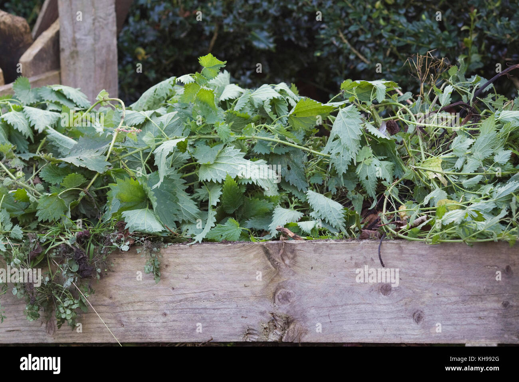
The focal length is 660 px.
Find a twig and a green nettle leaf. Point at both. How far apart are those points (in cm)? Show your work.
Twig: pixel (91, 307), depth ≈ 100.6 cm
Green nettle leaf: pixel (345, 135), depth ≈ 101.9 cm
Gap across the image ≈ 46.8 cm
Depth gap = 101.9 − 100.6 = 1.3 cm
Total distance = √(gap across the image² + depth gap²) = √(46.8² + 1.3²) = 46.8 cm
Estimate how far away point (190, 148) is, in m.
1.035
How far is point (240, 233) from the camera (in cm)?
100.6
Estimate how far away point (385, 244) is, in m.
0.950
